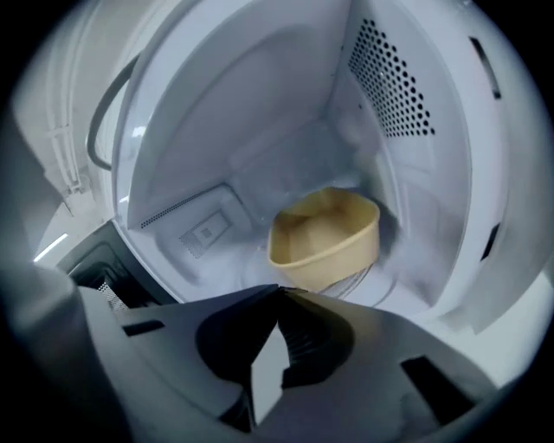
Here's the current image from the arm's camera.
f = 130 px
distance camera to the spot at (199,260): 9.2 inches
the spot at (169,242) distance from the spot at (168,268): 1.8 inches
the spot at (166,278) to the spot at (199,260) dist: 2.8 inches
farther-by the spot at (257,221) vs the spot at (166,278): 10.6 inches
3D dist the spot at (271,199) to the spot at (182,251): 10.8 inches
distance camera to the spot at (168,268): 7.0 inches
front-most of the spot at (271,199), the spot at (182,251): The spot at (182,251)
